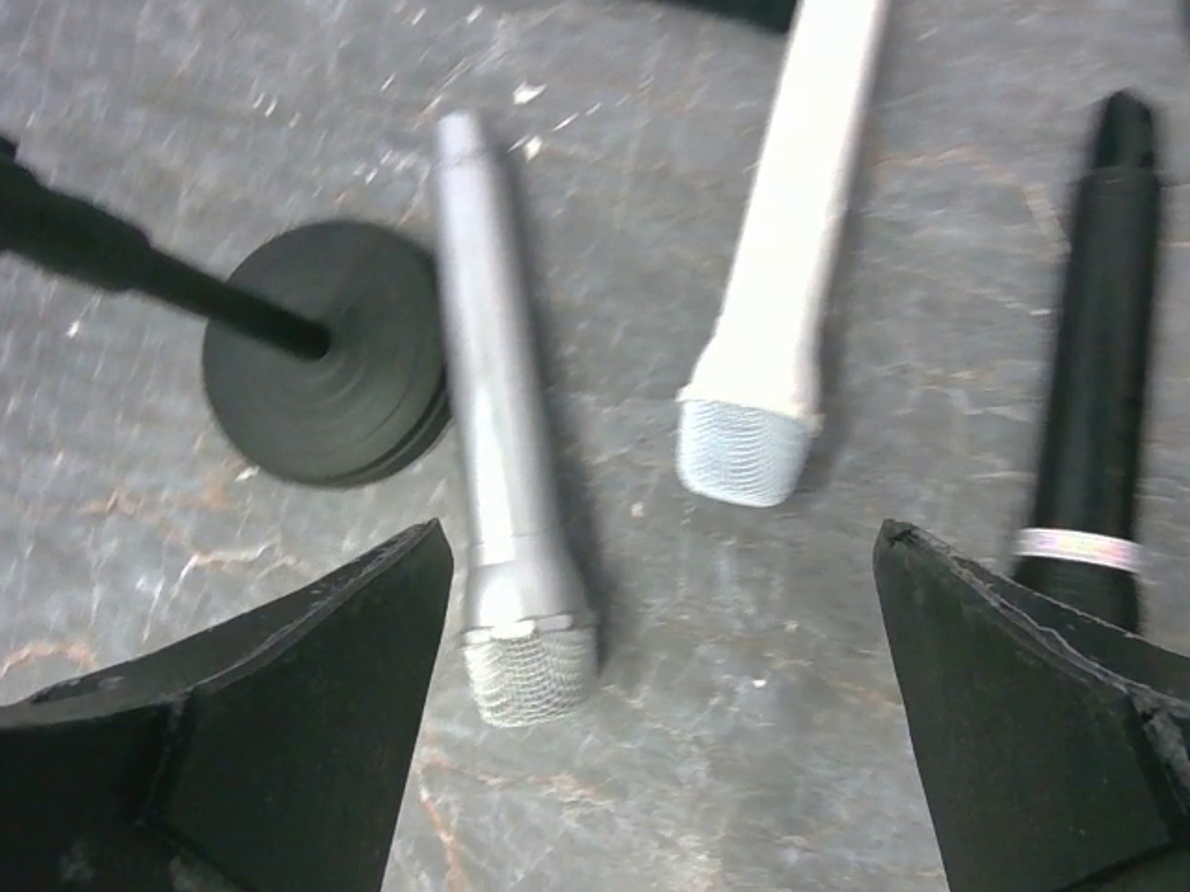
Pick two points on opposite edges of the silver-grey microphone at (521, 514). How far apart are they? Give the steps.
Actual span ≈ 22.0 cm
Opposite edges: (498, 152), (535, 721)
Span in the image = √((535 - 498)² + (721 - 152)²) = 570 px
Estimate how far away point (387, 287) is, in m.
0.32
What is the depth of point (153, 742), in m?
0.06
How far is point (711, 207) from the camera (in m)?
0.32
